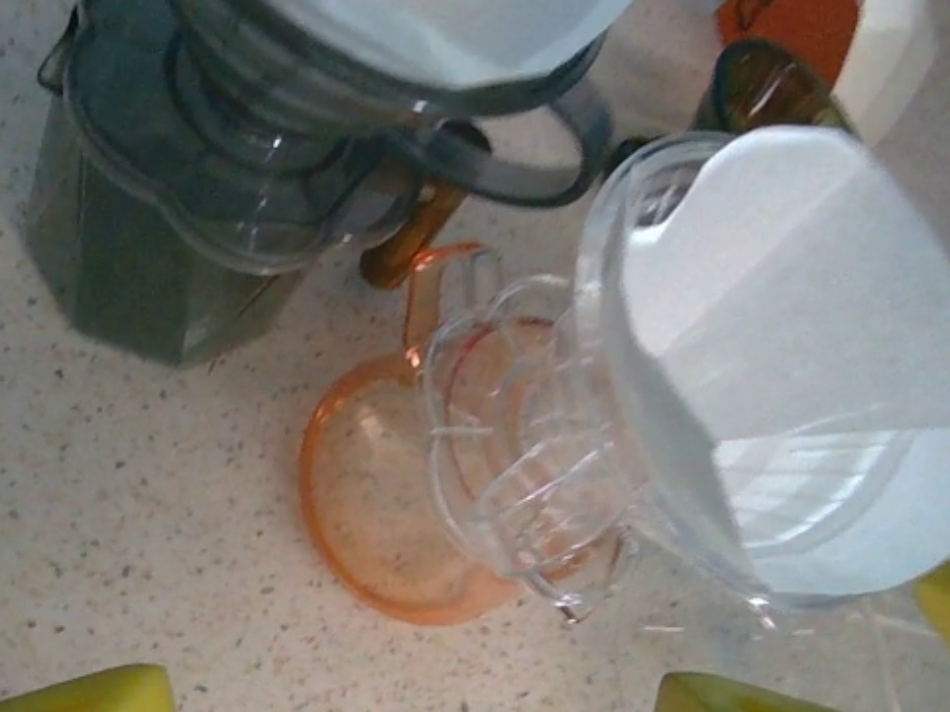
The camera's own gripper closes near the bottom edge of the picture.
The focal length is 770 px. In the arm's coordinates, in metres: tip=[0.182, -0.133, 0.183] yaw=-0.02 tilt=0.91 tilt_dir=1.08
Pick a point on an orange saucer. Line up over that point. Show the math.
Orange saucer: pixel (372, 500)
Spot straight below the gripper: (135, 685)
Gap right in the image ~ 0.081 m
Gap up in the image ~ 0.068 m
Image right, in the arm's axes = (cos(yaw), sin(yaw)) = (cos(-0.02), sin(-0.02)) = (1.000, -0.020)
Image up, in the arm's axes = (-sin(yaw), cos(yaw)) = (0.020, 1.000)
Move = gap right * image right + gap up * image up = 0.081 * (1.000, -0.020) + 0.068 * (0.020, 1.000) = (0.082, 0.066) m
Target = tip + move = (0.182, -0.133) + (0.082, 0.066) = (0.264, -0.067) m
Length of the move = sqrt(0.082**2 + 0.066**2) = 0.105 m
Already lined up (within 0.02 m)? 0.105 >= 0.02, so no
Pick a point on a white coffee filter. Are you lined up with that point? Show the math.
White coffee filter: pixel (815, 333)
Spot straight below the gripper: (135, 685)
Gap right in the image ~ 0.110 m
Gap up in the image ~ 0.078 m
Image right, in the arm's axes = (cos(yaw), sin(yaw)) = (cos(-0.02), sin(-0.02)) = (1.000, -0.020)
Image up, in the arm's axes = (-sin(yaw), cos(yaw)) = (0.020, 1.000)
Move = gap right * image right + gap up * image up = 0.110 * (1.000, -0.020) + 0.078 * (0.020, 1.000) = (0.112, 0.076) m
Target = tip + move = (0.182, -0.133) + (0.112, 0.076) = (0.294, -0.057) m
Length of the move = sqrt(0.112**2 + 0.076**2) = 0.135 m
Lined up (within 0.02 m)? 0.135 >= 0.02, so no
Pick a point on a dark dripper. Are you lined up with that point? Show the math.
Dark dripper: pixel (205, 176)
Spot straight below the gripper: (135, 685)
Gap right in the image ~ -0.015 m, after correcting for the viewing angle (in raw pixels, the point is right of the landing spot)
Gap up in the image ~ 0.119 m
Image right, in the arm's axes = (cos(yaw), sin(yaw)) = (cos(-0.02), sin(-0.02)) = (1.000, -0.020)
Image up, in the arm's axes = (-sin(yaw), cos(yaw)) = (0.020, 1.000)
Move = gap right * image right + gap up * image up = -0.015 * (1.000, -0.020) + 0.119 * (0.020, 1.000) = (-0.013, 0.119) m
Target = tip + move = (0.182, -0.133) + (-0.013, 0.119) = (0.169, -0.014) m
Length of the move = sqrt((-0.013)**2 + 0.119**2) = 0.120 m
Lined up (within 0.02 m)? 0.120 >= 0.02, so no
